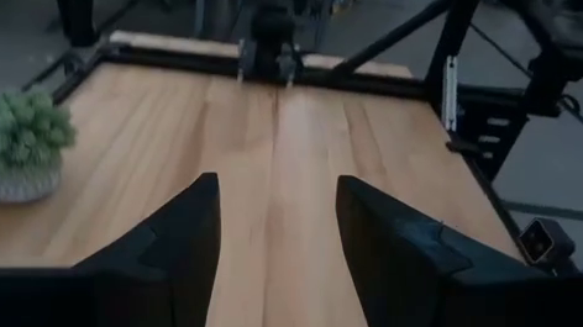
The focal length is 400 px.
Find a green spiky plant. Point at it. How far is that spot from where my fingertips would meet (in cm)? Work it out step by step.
Where the fingertips would meet: at (288, 197), depth ~ 11.0 cm
Green spiky plant: at (8, 131), depth ~ 44.8 cm
Forward = object depth - fingertip depth = 44.8 - 11.0 = 33.8 cm
Right of the fingertips ~ -28.4 cm
Down from the fingertips ~ -1.5 cm
Total distance = sqrt(forward**2 + right**2 + down**2) = sqrt(33.8**2 + (-28.4)**2 + (-1.5)**2) = 44.2 cm
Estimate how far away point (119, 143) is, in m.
0.643
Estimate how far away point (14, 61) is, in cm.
274.4
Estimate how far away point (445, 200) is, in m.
0.602
